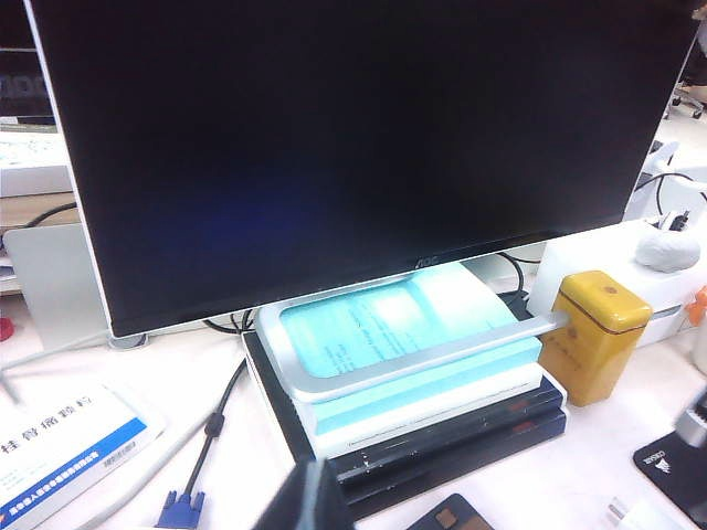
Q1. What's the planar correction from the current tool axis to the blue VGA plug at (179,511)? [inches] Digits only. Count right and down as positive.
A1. (-5.9, 12.3)

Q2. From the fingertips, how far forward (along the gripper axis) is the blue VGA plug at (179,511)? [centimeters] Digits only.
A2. 20.8

